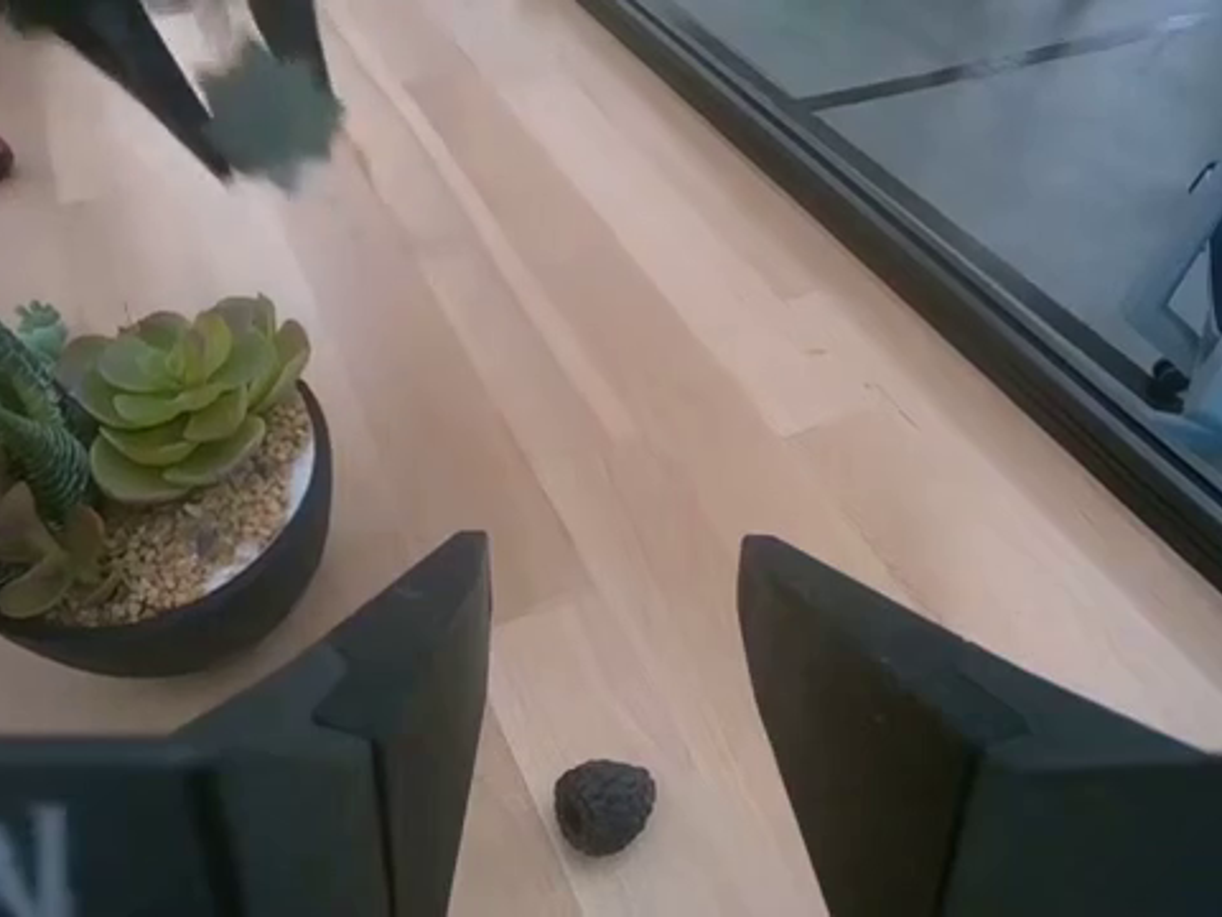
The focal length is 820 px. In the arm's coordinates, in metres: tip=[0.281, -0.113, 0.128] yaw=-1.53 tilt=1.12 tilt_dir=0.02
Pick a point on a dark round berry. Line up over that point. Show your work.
Dark round berry: at (607, 803)
Spot straight below the gripper: (551, 903)
Error right in the picture ≈ 0.014 m
Error up in the picture ≈ 0.019 m
Picture right, in the arm's axes = (cos(yaw), sin(yaw)) = (cos(-1.53), sin(-1.53)) = (0.041, -0.999)
Picture up, in the arm's axes = (-sin(yaw), cos(yaw)) = (0.999, 0.041)
Move = error right * picture right + error up * picture up = 0.014 * (0.041, -0.999) + 0.019 * (0.999, 0.041) = (0.020, -0.013) m
New position = tip + move = (0.281, -0.113) + (0.020, -0.013) = (0.301, -0.126) m
Length of the move = sqrt(0.020^2 + (-0.013)^2) = 0.024 m
Already lined up (within 0.02 m)? 0.024 >= 0.02, so no
